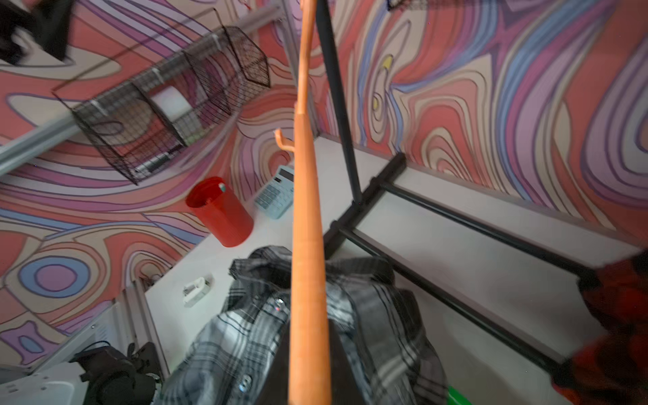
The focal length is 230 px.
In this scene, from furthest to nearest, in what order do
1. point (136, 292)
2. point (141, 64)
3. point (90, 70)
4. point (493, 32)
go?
1. point (136, 292)
2. point (141, 64)
3. point (90, 70)
4. point (493, 32)

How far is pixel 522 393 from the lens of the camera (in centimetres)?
31.0

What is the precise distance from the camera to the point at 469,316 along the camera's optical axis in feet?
1.19

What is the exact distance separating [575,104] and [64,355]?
3.786ft

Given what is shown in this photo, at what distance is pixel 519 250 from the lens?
1.337 ft

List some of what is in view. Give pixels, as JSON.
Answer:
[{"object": "orange hanger", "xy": [308, 245]}]

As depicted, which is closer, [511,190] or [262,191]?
[511,190]

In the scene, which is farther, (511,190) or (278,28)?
(278,28)

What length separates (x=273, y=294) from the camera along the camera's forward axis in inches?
11.13

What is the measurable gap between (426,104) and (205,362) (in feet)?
2.02

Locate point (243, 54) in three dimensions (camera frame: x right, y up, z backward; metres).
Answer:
(-0.183, 0.365, -0.598)

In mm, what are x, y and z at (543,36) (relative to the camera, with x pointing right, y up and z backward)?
(354, 237, -347)

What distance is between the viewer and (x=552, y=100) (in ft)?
1.25

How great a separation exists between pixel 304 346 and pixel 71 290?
2.546 ft

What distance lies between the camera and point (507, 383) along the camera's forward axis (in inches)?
12.56

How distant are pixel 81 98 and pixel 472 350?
81.6cm

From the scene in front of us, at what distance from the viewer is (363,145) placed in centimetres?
77.8

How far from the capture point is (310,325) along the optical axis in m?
0.07
